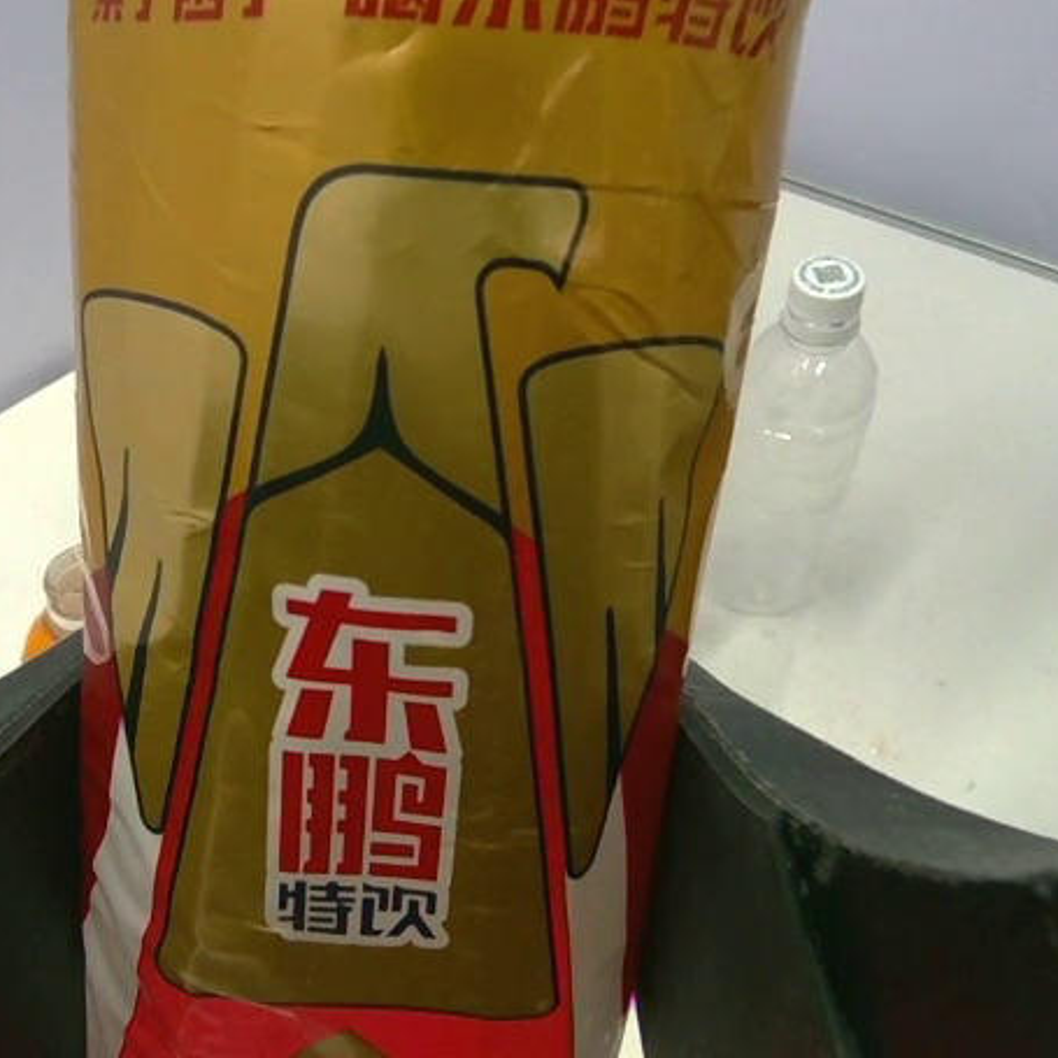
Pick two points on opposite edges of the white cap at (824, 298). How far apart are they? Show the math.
True size ≈ 3.6 cm
Edges: (817, 343), (832, 255)
Size in the image = √((832 - 817)² + (343 - 255)²) = 89 px
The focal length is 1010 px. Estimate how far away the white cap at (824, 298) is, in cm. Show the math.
Depth = focal length × true size / size in the image = 1010 × 3.6 / 89 = 40.9 cm
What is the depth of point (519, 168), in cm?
7.4
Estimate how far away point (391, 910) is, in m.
0.090
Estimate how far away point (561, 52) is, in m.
0.072
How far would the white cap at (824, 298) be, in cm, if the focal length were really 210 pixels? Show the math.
Depth = focal length × true size / size in the image = 210 × 3.6 / 89 = 8.5 cm
